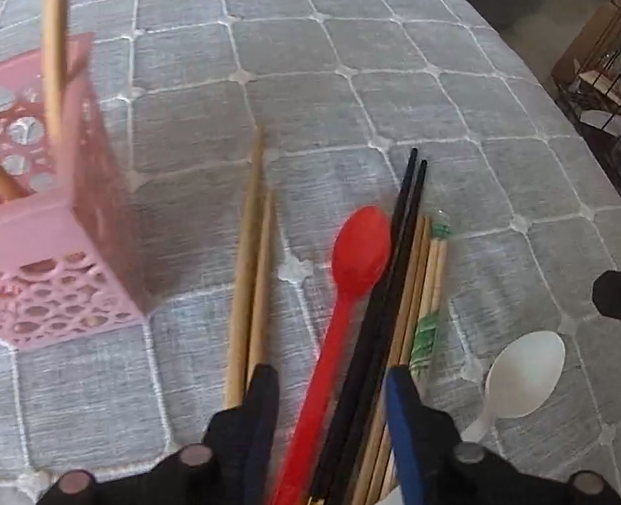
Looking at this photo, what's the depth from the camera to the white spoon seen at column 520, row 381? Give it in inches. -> That's 7.0in.
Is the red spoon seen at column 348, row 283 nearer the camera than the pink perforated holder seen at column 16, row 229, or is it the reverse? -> Going with the pink perforated holder.
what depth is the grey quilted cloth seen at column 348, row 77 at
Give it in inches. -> Depth: 10.3in.
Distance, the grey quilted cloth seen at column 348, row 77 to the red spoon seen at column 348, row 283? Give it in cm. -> Around 15.2cm, point to point.
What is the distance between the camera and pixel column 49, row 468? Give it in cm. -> 13.1cm or so.
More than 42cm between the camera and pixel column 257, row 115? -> no
